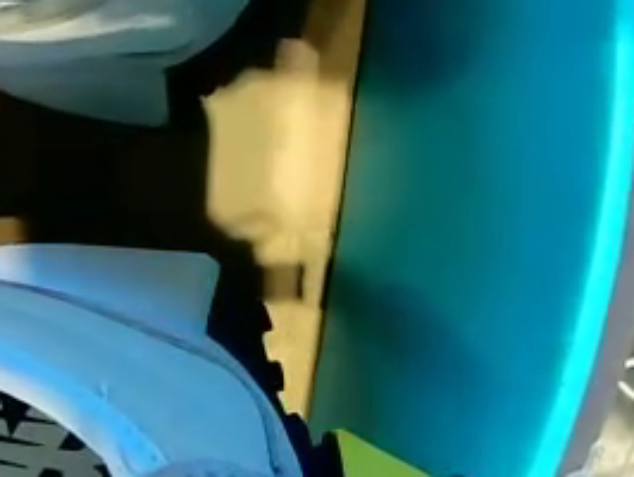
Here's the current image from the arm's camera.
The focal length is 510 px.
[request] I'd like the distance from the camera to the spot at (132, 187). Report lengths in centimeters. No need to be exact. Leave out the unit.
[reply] 19
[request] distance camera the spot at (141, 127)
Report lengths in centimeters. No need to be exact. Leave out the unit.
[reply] 18
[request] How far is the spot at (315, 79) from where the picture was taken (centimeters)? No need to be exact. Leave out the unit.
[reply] 20
